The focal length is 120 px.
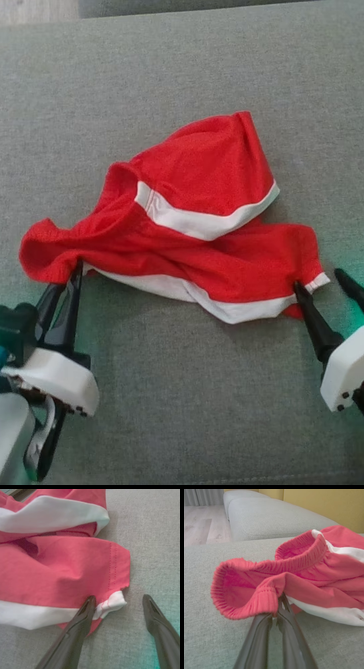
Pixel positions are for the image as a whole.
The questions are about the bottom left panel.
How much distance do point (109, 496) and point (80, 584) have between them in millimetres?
207

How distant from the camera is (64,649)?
64mm

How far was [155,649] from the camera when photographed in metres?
0.072

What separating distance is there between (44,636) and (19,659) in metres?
0.028

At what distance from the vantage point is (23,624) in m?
0.093

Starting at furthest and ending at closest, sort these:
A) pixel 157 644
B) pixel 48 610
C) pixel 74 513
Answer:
pixel 74 513 → pixel 48 610 → pixel 157 644

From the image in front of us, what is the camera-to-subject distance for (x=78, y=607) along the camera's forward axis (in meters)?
0.100

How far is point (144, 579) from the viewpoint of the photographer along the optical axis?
0.332ft

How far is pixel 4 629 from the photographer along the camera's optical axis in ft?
0.436

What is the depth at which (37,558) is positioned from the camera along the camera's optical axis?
129 millimetres

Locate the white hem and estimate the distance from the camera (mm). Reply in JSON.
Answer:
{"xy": [109, 605], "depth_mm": 94}

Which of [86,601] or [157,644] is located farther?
[86,601]

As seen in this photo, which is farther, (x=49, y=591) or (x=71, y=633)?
(x=49, y=591)

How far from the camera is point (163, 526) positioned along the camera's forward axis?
13.2 centimetres

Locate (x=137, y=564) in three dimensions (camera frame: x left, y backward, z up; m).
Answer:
(-0.045, -0.113, 0.014)

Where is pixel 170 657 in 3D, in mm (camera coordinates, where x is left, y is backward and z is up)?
(-37, -49, -37)

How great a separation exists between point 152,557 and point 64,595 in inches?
3.41

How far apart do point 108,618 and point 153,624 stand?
0.037 meters
